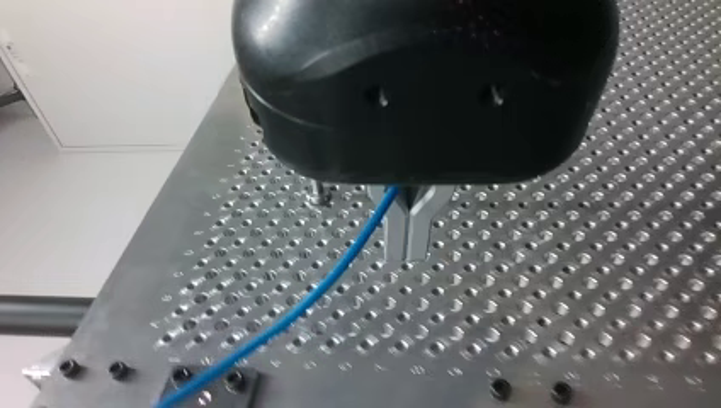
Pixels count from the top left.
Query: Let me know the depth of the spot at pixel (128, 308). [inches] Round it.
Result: 13 in
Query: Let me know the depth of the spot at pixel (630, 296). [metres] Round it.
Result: 0.30 m
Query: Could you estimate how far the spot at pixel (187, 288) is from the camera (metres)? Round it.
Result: 0.34 m
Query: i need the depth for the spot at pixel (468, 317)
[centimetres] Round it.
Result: 30 cm
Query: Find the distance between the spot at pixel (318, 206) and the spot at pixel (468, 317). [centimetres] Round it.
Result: 14 cm
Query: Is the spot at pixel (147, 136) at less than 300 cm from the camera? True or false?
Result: True
